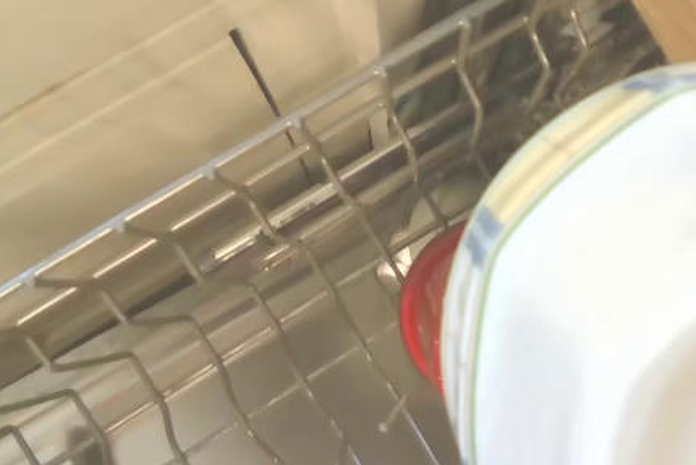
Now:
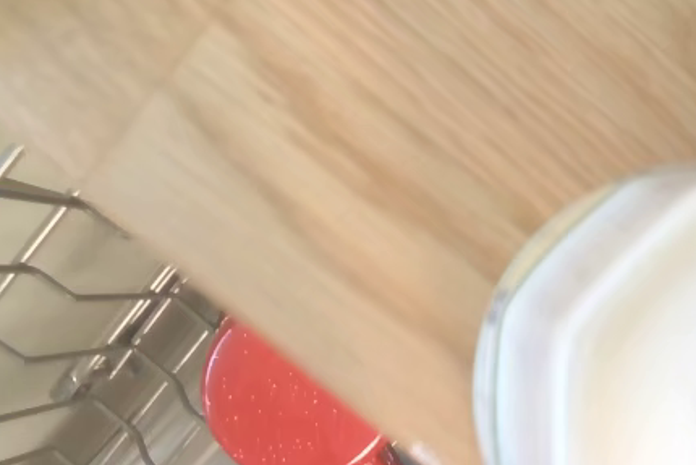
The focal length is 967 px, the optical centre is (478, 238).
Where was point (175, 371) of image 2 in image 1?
[338, 285]
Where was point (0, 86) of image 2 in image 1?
out of view
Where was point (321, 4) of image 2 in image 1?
out of view
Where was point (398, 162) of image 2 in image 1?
out of view
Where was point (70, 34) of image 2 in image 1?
out of view
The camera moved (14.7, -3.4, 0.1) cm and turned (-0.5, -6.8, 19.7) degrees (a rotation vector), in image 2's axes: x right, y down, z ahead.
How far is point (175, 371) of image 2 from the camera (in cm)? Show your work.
Same point in image 1: (338, 285)
Lens distortion: small
Corrected for the turn = (338, 285) rotated by (0.5, 6.8, -19.7) degrees = (474, 301)
Shift in x = 474 - 175 = 299 px
Pixels from centre = 474 - 478 = -4 px
Depth = (focal length * move right - pixels from centre * move ahead) / shift = (967 * 14.7 - (-4) * 0.1) / 299 = (14214.9 - (-0.4)) / 299 = 14215.3 / 299 = 47.5 cm
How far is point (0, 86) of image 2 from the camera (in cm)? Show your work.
Same point in image 1: out of view, so can't triangulate
Depth by eye ≈ 18.4 cm
